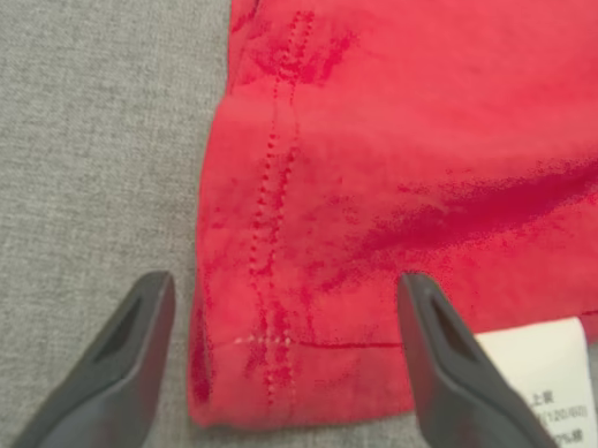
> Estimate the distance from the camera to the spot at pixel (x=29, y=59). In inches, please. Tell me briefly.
6.1 inches, roughly.
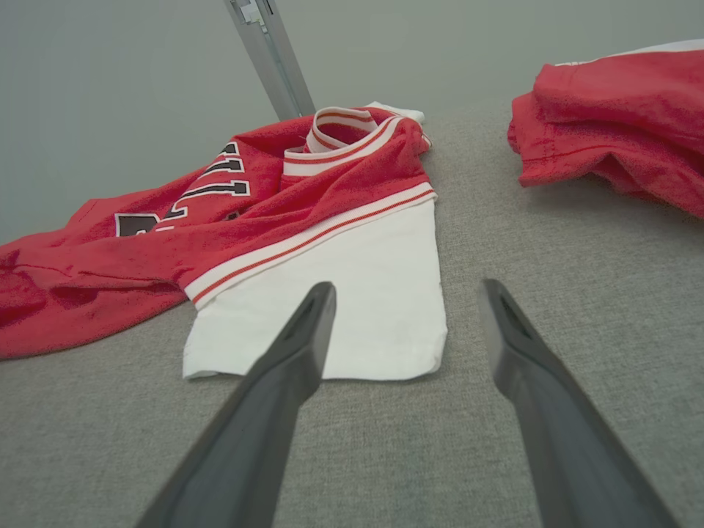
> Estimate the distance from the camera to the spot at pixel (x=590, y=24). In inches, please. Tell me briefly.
22.3 inches, roughly.
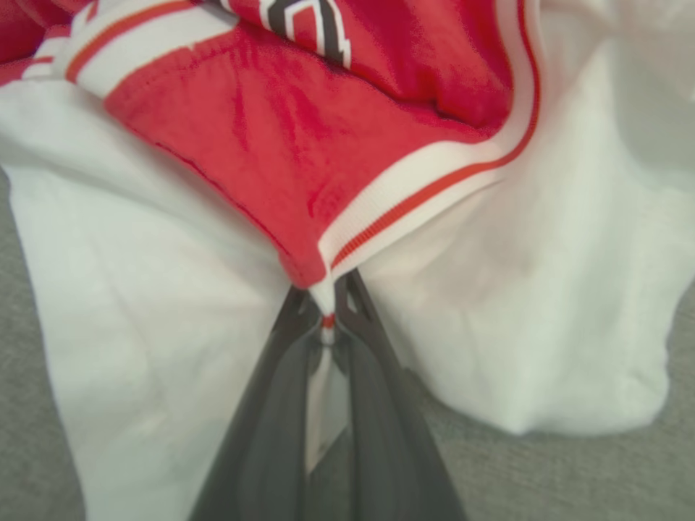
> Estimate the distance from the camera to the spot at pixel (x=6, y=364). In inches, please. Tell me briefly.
2.9 inches, roughly.
